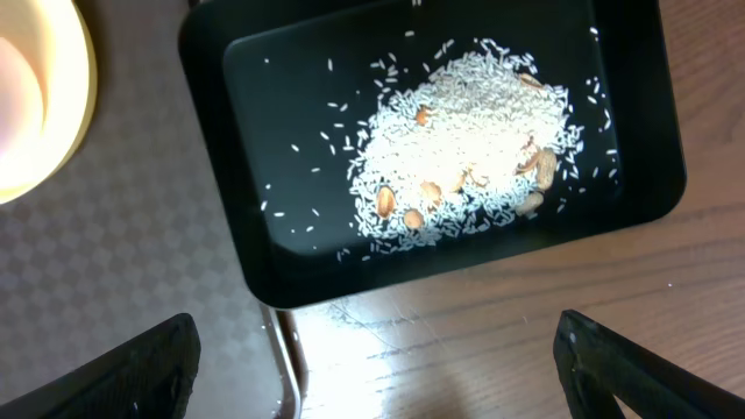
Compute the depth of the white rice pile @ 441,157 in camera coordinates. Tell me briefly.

Around 25.4 cm.

